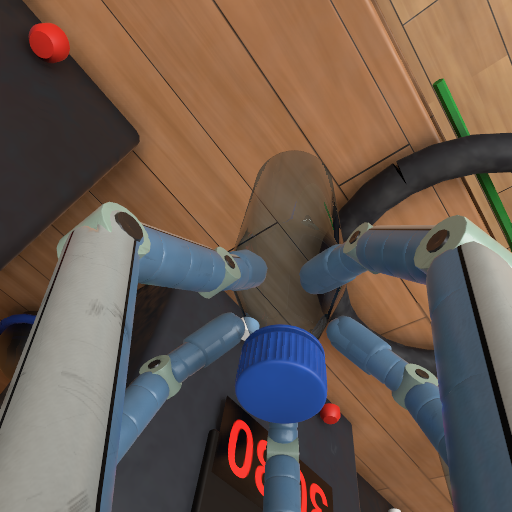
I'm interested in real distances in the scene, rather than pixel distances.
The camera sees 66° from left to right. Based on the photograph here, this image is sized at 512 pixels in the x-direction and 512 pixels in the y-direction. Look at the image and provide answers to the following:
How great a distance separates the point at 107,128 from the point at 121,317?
55.8 cm

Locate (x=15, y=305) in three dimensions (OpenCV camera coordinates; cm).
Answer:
(-53.8, 11.1, 87.2)

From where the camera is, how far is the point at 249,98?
56.8 centimetres

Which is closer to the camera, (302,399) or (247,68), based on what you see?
(302,399)

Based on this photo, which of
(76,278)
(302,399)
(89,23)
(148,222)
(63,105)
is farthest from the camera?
(148,222)

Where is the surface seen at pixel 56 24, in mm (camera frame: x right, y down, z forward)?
(-277, -321, 541)

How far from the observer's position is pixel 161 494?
1.508 feet

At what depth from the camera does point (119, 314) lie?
6.3 cm

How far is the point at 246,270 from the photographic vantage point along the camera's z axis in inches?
5.50

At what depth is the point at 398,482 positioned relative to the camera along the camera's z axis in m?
1.111

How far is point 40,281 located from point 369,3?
30.59 inches

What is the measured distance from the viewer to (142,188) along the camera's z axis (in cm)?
67.0

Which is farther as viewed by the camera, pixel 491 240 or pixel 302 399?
pixel 302 399

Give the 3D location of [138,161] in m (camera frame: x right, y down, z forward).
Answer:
(-0.194, -0.156, 0.643)

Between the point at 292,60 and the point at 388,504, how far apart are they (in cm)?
124.8

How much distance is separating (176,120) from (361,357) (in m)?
0.533

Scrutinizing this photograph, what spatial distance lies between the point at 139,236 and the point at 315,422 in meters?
0.847

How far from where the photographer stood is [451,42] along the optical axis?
1.199m

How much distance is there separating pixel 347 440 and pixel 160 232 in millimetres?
963

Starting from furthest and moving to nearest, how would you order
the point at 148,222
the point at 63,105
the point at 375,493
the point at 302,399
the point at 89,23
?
1. the point at 375,493
2. the point at 148,222
3. the point at 89,23
4. the point at 63,105
5. the point at 302,399

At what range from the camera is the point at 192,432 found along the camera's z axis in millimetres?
542

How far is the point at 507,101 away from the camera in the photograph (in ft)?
4.177

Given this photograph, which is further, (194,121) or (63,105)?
(194,121)
